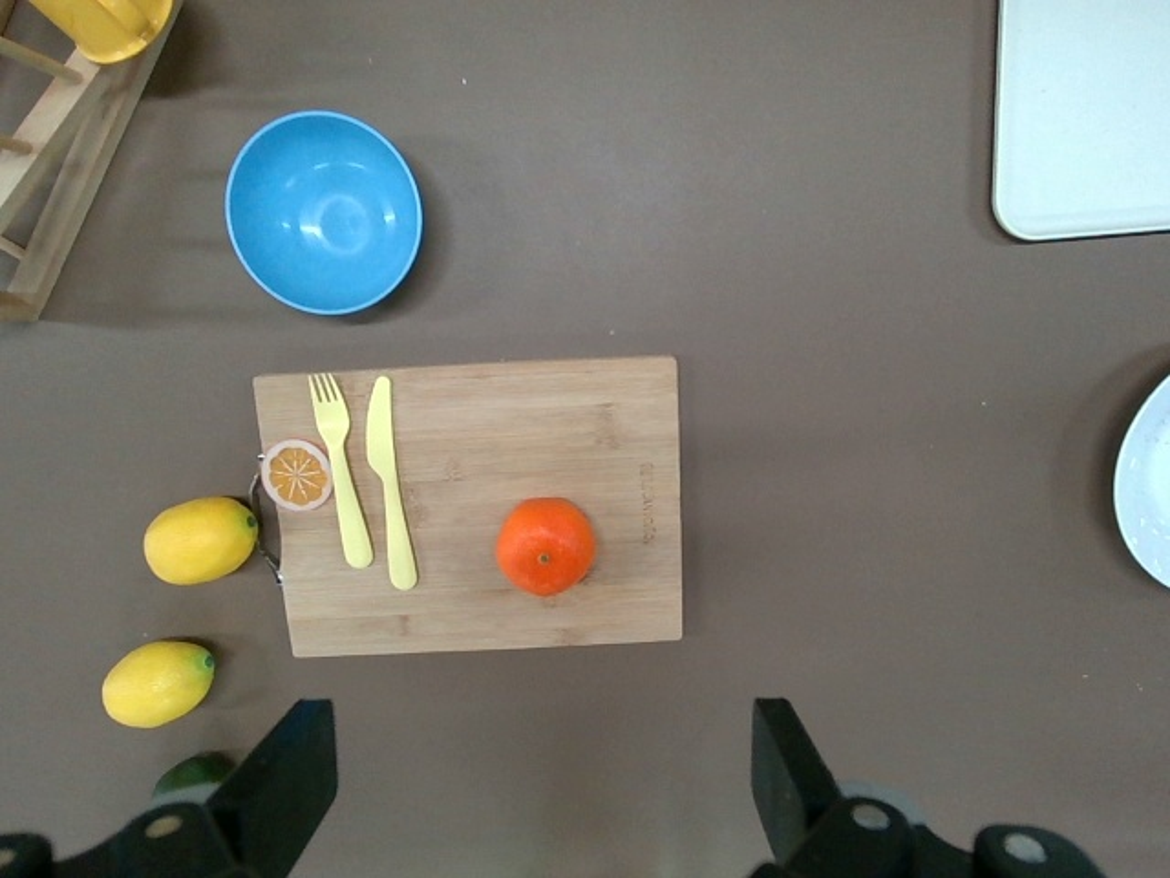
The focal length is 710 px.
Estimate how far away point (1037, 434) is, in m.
0.577
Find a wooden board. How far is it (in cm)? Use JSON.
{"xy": [498, 434], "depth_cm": 55.8}
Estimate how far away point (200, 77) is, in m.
0.513
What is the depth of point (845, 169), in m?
0.533
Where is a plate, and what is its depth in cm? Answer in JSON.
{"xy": [1143, 458], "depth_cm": 57.0}
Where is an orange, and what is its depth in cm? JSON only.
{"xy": [545, 547], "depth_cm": 51.8}
